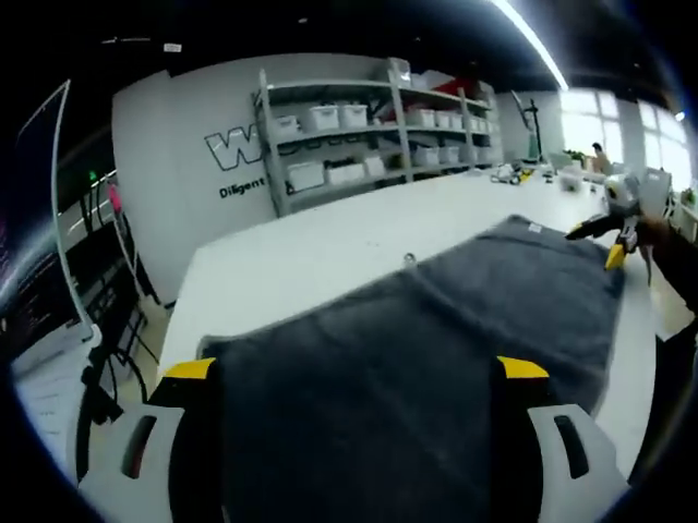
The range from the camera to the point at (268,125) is 1.649 metres.
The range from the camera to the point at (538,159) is 1.441 metres.
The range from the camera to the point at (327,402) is 0.177 metres.
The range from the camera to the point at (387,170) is 2.777 metres.
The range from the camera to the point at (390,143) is 3.010 metres.
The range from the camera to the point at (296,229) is 0.734 metres.
